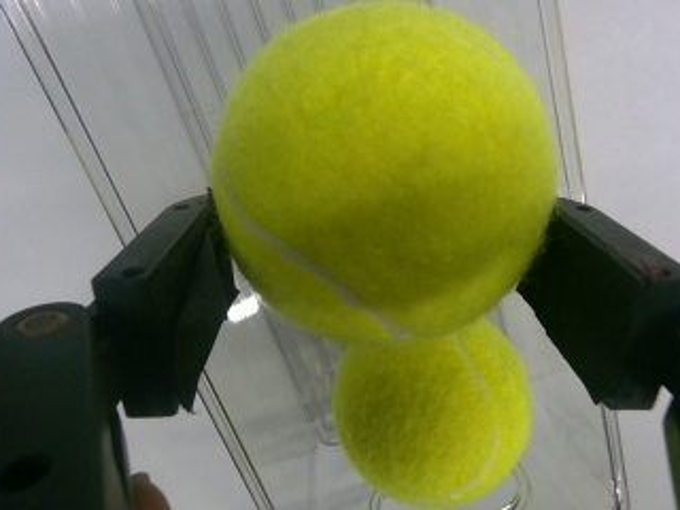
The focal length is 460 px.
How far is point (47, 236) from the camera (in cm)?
16.7
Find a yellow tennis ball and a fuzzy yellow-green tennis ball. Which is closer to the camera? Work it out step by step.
Yellow tennis ball: at (434, 400), depth ≈ 13.6 cm
Fuzzy yellow-green tennis ball: at (428, 96), depth ≈ 6.5 cm
Comparison: 6.5 < 13.6
Answer: fuzzy yellow-green tennis ball
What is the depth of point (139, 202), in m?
0.165
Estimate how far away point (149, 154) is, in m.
0.160
